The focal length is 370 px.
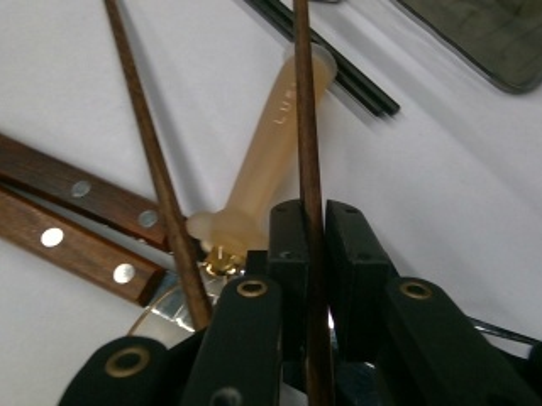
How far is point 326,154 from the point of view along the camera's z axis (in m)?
0.14

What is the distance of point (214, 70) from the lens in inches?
5.98

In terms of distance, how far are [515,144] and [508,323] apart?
66 mm

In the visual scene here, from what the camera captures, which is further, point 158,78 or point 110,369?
point 158,78

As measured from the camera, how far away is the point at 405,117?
0.14 meters

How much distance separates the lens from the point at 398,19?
6.26 inches

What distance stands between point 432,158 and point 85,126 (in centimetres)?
13.3

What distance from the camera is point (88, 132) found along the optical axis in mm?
143

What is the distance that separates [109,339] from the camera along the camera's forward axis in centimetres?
11.3

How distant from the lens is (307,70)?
120 mm

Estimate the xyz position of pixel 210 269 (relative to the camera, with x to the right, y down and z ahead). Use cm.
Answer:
(-1.8, 2.0, 11.3)

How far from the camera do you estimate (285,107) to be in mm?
117

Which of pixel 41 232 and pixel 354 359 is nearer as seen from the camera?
pixel 354 359

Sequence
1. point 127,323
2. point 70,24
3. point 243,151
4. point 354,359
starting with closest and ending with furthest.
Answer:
point 354,359
point 127,323
point 243,151
point 70,24

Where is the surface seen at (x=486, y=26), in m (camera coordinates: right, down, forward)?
(0.079, -0.064, 0.132)

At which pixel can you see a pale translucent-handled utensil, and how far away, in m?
(273, 142), 0.112 m

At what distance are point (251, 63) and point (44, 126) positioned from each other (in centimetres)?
8.6

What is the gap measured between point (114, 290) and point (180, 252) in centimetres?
2.2

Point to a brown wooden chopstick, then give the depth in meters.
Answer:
(304, 102), 0.116 meters
